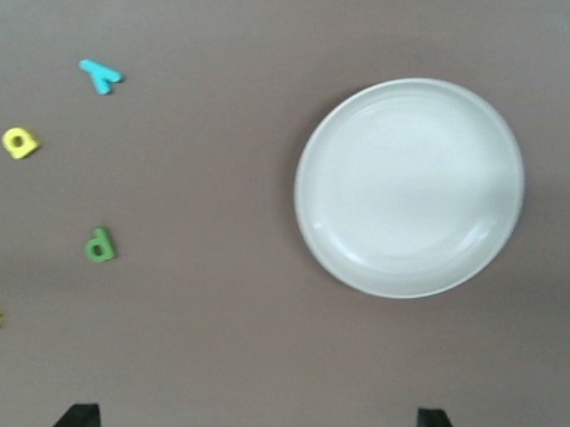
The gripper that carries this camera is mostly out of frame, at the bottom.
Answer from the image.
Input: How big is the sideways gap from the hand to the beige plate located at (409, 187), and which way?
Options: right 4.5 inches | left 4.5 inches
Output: right 4.5 inches
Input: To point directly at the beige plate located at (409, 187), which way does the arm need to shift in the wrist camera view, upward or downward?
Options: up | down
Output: up
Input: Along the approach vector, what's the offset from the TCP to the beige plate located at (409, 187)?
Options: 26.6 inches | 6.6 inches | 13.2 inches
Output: 13.2 inches
